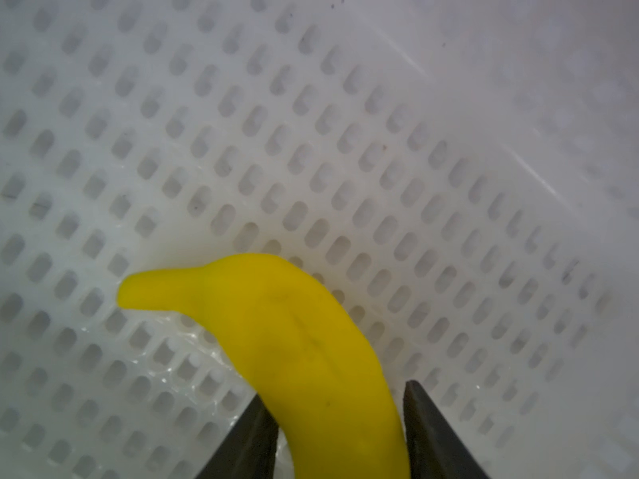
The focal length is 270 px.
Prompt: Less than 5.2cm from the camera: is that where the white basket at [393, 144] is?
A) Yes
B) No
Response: B

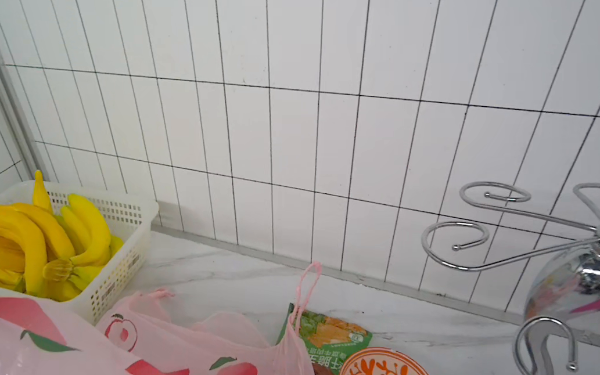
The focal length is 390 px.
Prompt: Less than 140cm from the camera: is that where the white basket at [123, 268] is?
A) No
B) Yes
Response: B

